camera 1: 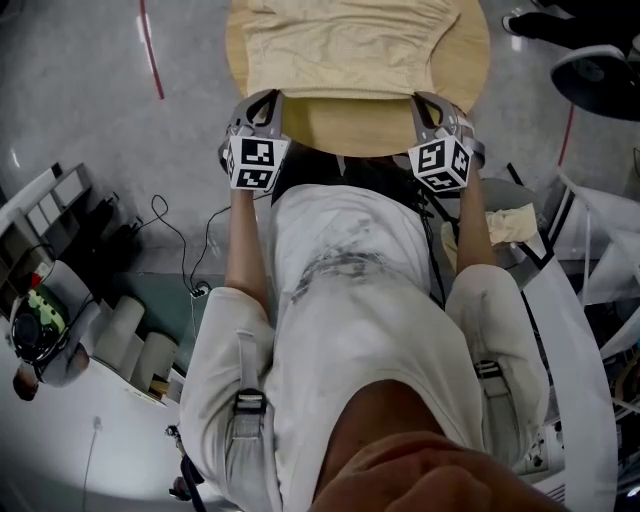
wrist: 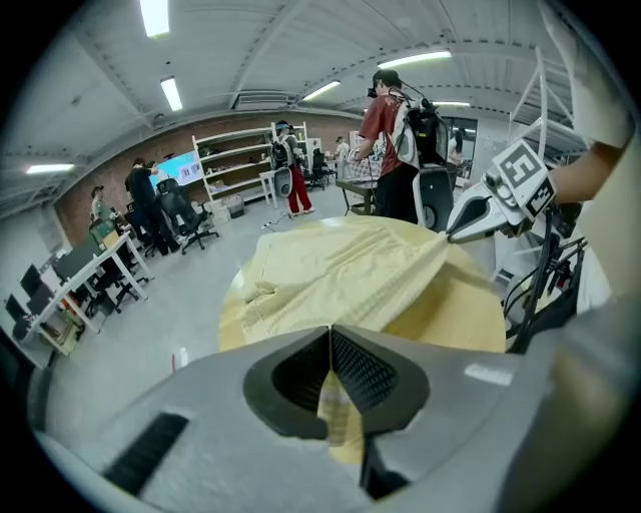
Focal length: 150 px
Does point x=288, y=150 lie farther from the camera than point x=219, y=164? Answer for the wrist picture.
No.
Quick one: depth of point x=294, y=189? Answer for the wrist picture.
It's roughly 2.54 meters from the lens.
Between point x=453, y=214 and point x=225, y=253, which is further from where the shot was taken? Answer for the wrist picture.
Point x=225, y=253 is further.
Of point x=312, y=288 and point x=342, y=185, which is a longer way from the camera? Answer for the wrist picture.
Point x=342, y=185 is the farther one.
